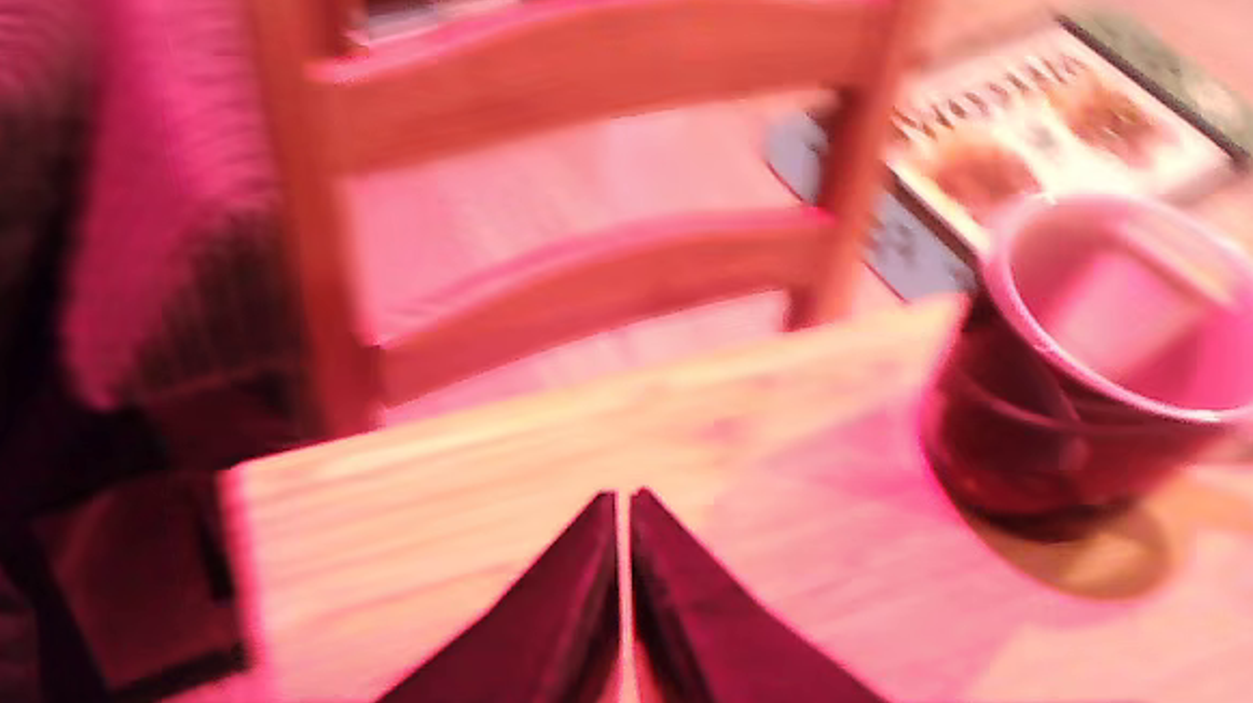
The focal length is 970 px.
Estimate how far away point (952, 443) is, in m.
0.29
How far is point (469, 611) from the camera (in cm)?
27.0
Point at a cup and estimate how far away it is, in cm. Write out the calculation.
Pixel: (1133, 350)
Edges: (1046, 531), (1173, 210)
Apparent size = √((1173 − 1046)² + (531 − 210)²) = 345 px
Real size ≈ 10.1 cm
Depth = focal length × real size ÷ apparent size = 970 × 10.1 ÷ 345 = 28.4 cm
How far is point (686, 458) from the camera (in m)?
0.31
